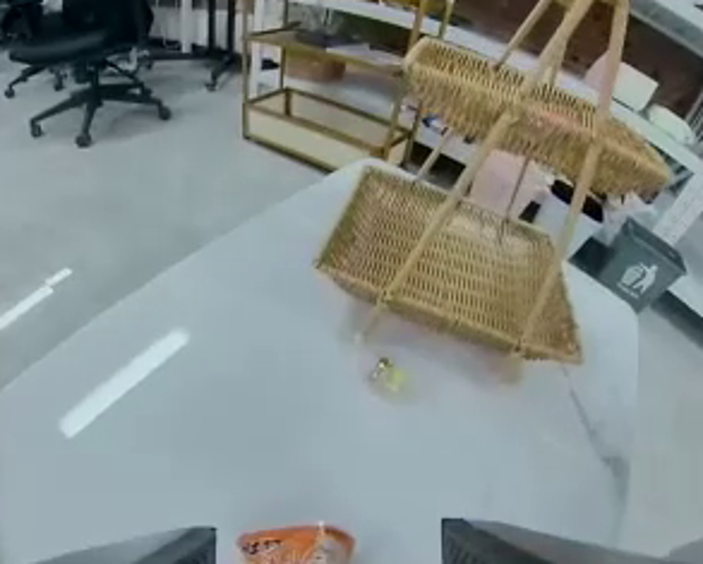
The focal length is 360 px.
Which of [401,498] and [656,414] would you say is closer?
[401,498]

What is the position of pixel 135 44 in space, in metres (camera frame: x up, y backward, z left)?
(1.043, -1.287, 0.882)

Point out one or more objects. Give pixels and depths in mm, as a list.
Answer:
- white table (207,447): 229 mm

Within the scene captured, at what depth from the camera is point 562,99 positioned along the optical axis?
311 mm

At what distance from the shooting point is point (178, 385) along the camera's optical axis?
25.8cm

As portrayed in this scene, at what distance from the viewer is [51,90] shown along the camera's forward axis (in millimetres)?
1794

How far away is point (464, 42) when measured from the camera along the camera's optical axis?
4.091ft

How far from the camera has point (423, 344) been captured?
0.341 meters

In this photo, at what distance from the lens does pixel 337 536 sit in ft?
0.555

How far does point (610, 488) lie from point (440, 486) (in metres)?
0.183

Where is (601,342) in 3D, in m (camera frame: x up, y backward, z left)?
(-0.066, -0.408, -0.319)

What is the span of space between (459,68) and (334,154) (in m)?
1.081

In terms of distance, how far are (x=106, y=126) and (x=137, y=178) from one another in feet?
1.946

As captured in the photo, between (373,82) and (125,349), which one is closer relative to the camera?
(125,349)

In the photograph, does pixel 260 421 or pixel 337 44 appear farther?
pixel 337 44

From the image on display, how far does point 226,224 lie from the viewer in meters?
1.099

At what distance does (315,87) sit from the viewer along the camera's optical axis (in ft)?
5.461

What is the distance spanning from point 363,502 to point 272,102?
1690 millimetres
